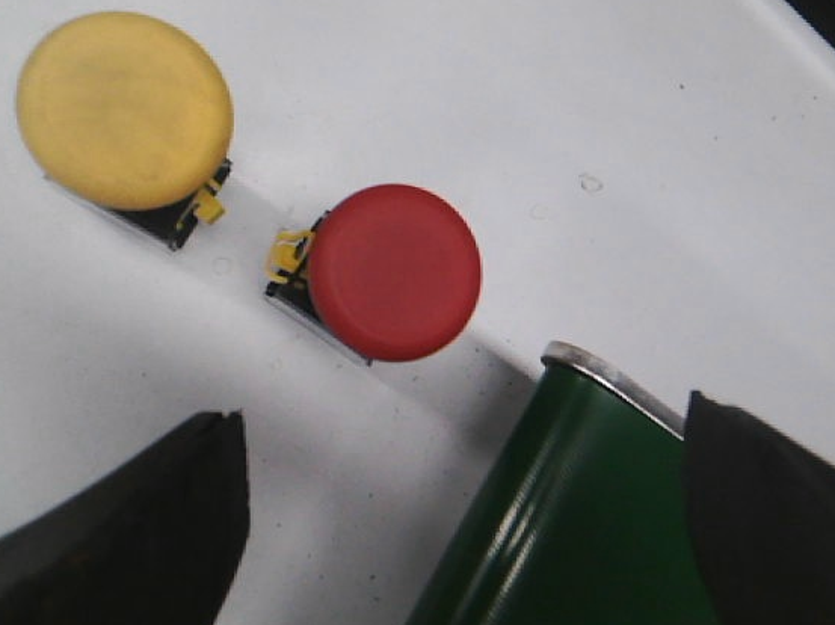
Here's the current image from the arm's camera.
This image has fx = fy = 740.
**Is the width of the red button @ x=394, y=258 above 0.02 m?
A. No B. Yes**
B

**Please report the distance between the lens and the red button @ x=394, y=258.
A. 0.159 m B. 0.095 m C. 0.447 m D. 0.267 m**
A

**Between the red button @ x=394, y=258 and the yellow button @ x=123, y=100, how far is it?
A. 0.061 m B. 0.120 m**
A

**Range to the yellow button @ x=123, y=100?
A. 0.074 m B. 0.142 m C. 0.272 m D. 0.519 m**
B

